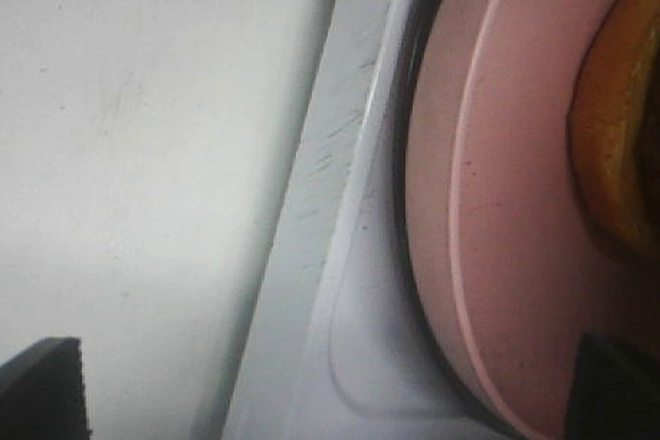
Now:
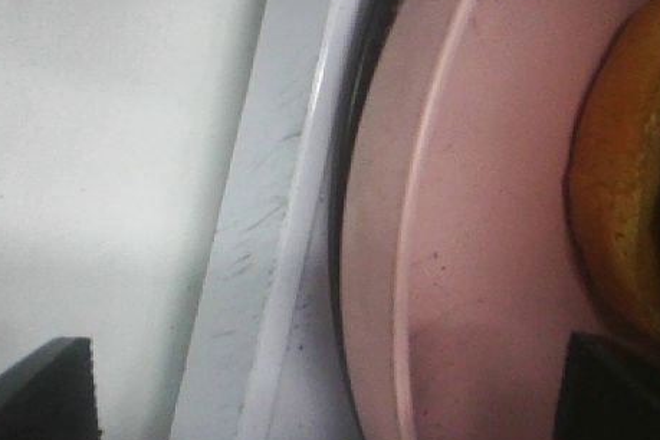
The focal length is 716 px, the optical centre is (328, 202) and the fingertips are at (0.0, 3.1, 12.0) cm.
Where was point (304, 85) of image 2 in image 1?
[377, 27]
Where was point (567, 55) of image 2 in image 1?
[576, 11]
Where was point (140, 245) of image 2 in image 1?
[241, 150]
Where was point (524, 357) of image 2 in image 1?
[533, 251]
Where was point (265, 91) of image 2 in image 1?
[344, 33]
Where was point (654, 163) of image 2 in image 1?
[638, 100]
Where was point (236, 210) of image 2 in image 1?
[319, 123]
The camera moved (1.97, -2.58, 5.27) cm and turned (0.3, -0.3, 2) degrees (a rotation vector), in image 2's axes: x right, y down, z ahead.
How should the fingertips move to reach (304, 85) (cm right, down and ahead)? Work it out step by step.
Match in image 1: (377, 27)
Lens distortion: small
Corrected for the turn = (377, 27) rotated by (-0.3, 0.3, -2) degrees = (375, 29)
Shift in x = 375 - 304 = 71 px
Pixels from centre = 375 - 328 = 47 px
Depth = (focal length * move right - pixels from centre * move ahead) / shift = (716 * 1.97 - 47 * 5.27) / 71 = (1410.52 - 247.69) / 71 = 1162.83 / 71 = 16.4 cm
Right of the camera = (x - centre x) * depth / focal length = (304 - 328) * 16.4 / 716 = -0.5 cm
Down from the camera = (y - centre y) * depth / focal length = (85 - 202) * 16.4 / 716 = -2.7 cm
From the fingertips = (right, down, depth) - fingertips = (-0.5, -2.7, 16.4) - (0.0, 3.1, 12.0) = (-0.5, -5.8, 4.4) cm
Would closing now pinch that exact spot? no
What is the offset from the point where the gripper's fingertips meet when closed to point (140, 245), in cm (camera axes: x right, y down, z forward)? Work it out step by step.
Match in image 1: (241, 150)
Lens distortion: small
Corrected for the turn = (241, 150) rotated by (-0.3, 0.3, -2) degrees = (243, 157)
Shift in x = 243 - 140 = 103 px
Pixels from centre = 243 - 328 = -85 px
Depth = (focal length * move right - pixels from centre * move ahead) / shift = (716 * 1.97 - (-85) * 5.27) / 103 = (1410.52 - (-447.95)) / 103 = 1858.47 / 103 = 18.0 cm
Right of the camera = (x - centre x) * depth / focal length = (140 - 328) * 18.0 / 716 = -4.7 cm
Down from the camera = (y - centre y) * depth / focal length = (245 - 202) * 18.0 / 716 = 1.1 cm
From the fingertips = (right, down, depth) - fingertips = (-4.7, 1.1, 18.0) - (0.0, 3.1, 12.0) = (-4.7, -2.0, 6.0) cm
Would closing now pinch that exact spot? no
